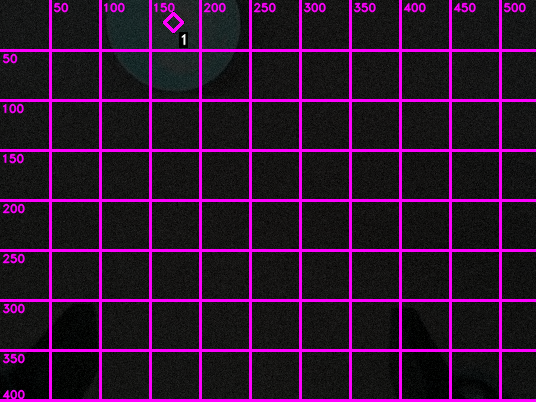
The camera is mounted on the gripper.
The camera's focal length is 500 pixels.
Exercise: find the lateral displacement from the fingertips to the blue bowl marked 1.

Left by 90 millimetres.

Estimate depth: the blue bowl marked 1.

485 millimetres.

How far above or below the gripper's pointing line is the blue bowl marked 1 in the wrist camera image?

Up by 132 millimetres.

